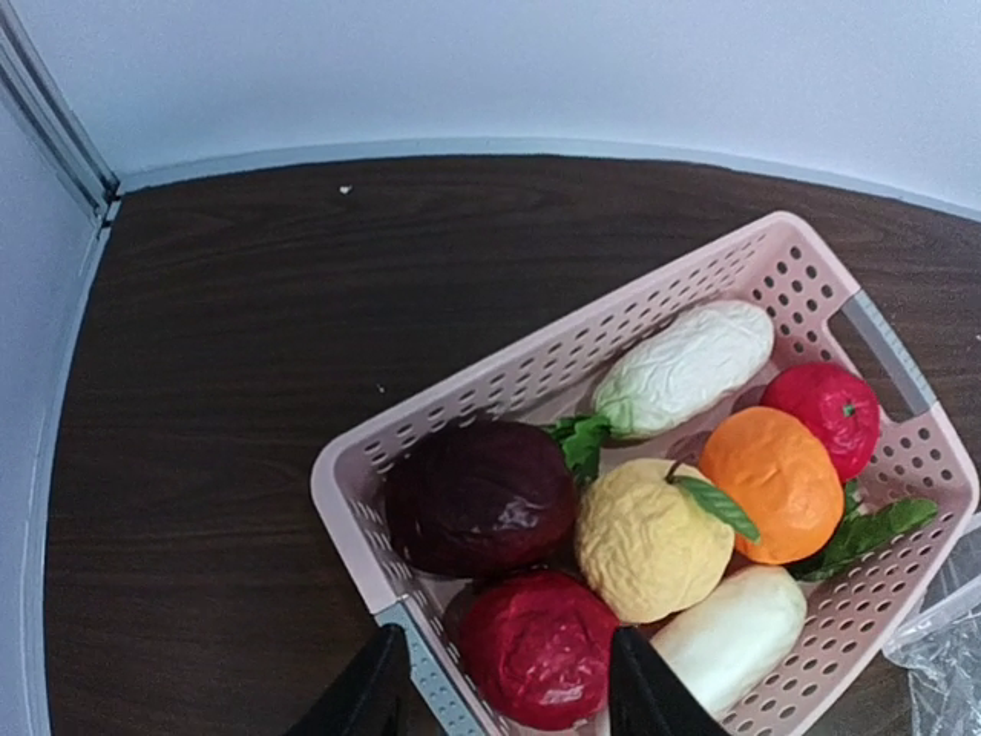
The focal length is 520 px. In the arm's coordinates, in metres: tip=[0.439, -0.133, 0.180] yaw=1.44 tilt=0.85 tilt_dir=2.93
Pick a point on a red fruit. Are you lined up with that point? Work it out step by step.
Red fruit: at (836, 405)
Going straight down, the gripper lands at: (485, 627)
Gap right in the image ~ 0.179 m
Gap up in the image ~ 0.095 m
Image right, in the arm's axes = (cos(yaw), sin(yaw)) = (cos(1.44), sin(1.44)) = (0.130, 0.991)
Image up, in the arm's axes = (-sin(yaw), cos(yaw)) = (-0.991, 0.130)
Move = gap right * image right + gap up * image up = 0.179 * (0.130, 0.991) + 0.095 * (-0.991, 0.130) = (-0.071, 0.190) m
Target = tip + move = (0.439, -0.133) + (-0.071, 0.190) = (0.368, 0.057) m
Length of the move = sqrt((-0.071)**2 + 0.190**2) = 0.203 m
Lined up (within 0.02 m)? 0.203 >= 0.02, so no
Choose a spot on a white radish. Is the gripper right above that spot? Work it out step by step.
White radish: at (724, 644)
Going straight down, the gripper lands at: (485, 627)
Gap right in the image ~ 0.107 m
Gap up in the image ~ -0.014 m
Image right, in the arm's axes = (cos(yaw), sin(yaw)) = (cos(1.44), sin(1.44)) = (0.130, 0.991)
Image up, in the arm's axes = (-sin(yaw), cos(yaw)) = (-0.991, 0.130)
Move = gap right * image right + gap up * image up = 0.107 * (0.130, 0.991) + (-0.014) * (-0.991, 0.130) = (0.028, 0.104) m
Target = tip + move = (0.439, -0.133) + (0.028, 0.104) = (0.467, -0.029) m
Length of the move = sqrt(0.028**2 + 0.104**2) = 0.108 m
Lined up (within 0.02 m)? 0.108 >= 0.02, so no
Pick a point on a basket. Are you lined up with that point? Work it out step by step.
Basket: at (774, 264)
Going straight down, the gripper lands at: (485, 627)
Gap right in the image ~ 0.171 m
Gap up in the image ~ 0.192 m
Image right, in the arm's axes = (cos(yaw), sin(yaw)) = (cos(1.44), sin(1.44)) = (0.130, 0.991)
Image up, in the arm's axes = (-sin(yaw), cos(yaw)) = (-0.991, 0.130)
Move = gap right * image right + gap up * image up = 0.171 * (0.130, 0.991) + 0.192 * (-0.991, 0.130) = (-0.168, 0.194) m
Target = tip + move = (0.439, -0.133) + (-0.168, 0.194) = (0.271, 0.061) m
Length of the move = sqrt((-0.168)**2 + 0.194**2) = 0.257 m
Lined up (within 0.02 m)? 0.257 >= 0.02, so no
